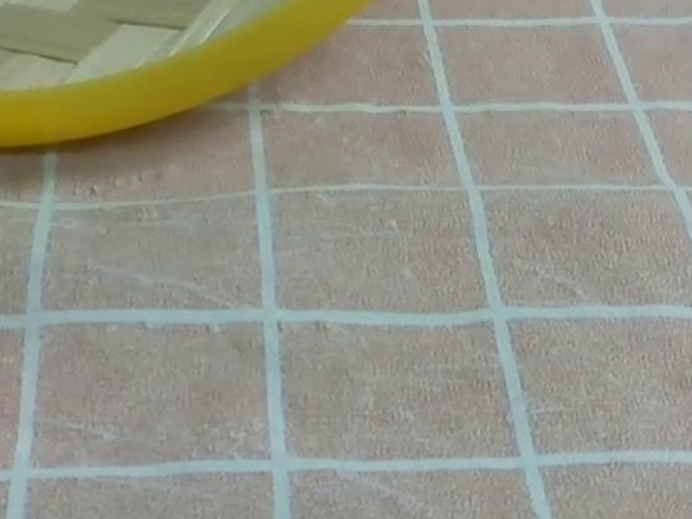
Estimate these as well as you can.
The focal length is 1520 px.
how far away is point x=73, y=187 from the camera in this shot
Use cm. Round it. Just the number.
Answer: 34
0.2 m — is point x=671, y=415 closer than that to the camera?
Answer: no
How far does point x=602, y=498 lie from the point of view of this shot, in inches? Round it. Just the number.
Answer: 11
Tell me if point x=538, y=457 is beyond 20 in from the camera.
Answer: no
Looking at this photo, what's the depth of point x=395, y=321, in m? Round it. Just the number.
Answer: 0.31
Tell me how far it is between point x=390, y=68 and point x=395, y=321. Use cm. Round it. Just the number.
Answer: 10
